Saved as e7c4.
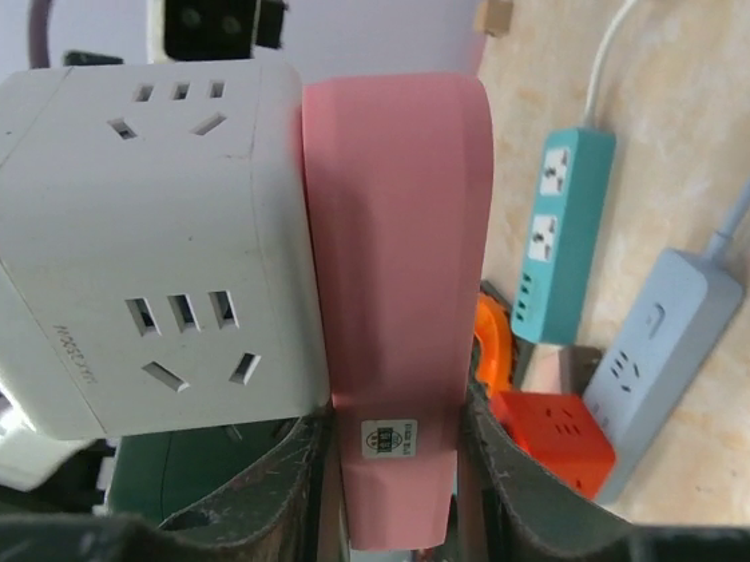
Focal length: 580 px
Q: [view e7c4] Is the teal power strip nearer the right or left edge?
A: Right
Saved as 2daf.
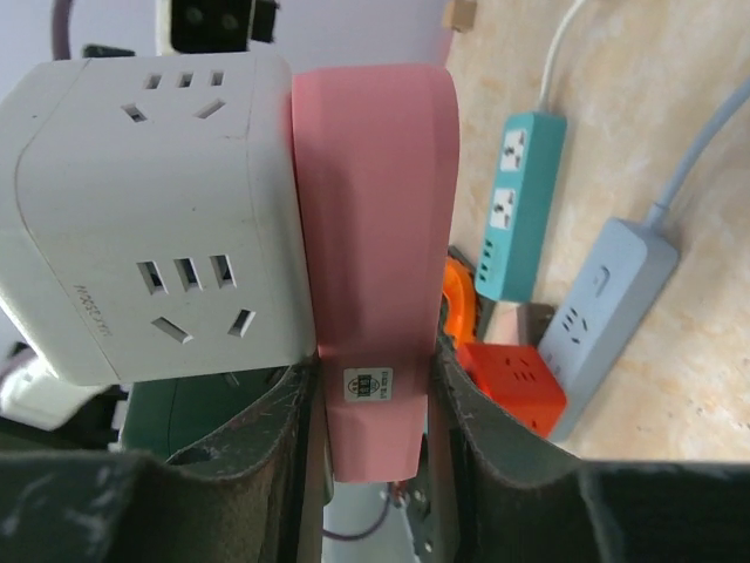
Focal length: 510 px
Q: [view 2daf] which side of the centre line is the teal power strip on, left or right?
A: Right
